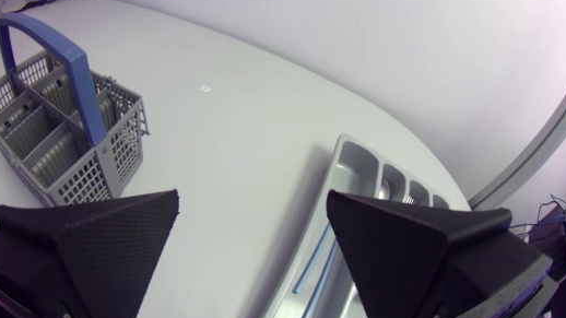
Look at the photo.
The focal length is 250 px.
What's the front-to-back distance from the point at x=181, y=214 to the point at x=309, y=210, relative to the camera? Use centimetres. 7.7 cm
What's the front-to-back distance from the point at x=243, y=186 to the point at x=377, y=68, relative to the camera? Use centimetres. 25.7 cm
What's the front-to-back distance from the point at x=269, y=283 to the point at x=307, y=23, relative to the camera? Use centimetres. 29.6 cm
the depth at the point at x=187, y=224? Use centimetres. 28.8 cm
